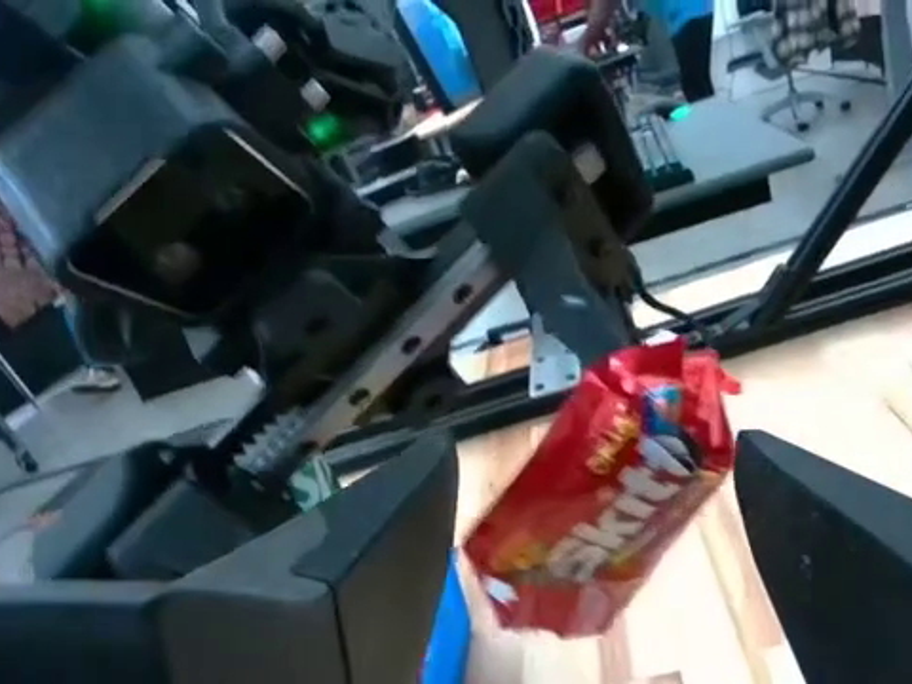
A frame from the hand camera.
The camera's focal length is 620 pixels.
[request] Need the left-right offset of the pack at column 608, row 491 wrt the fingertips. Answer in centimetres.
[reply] Right 0.1cm.
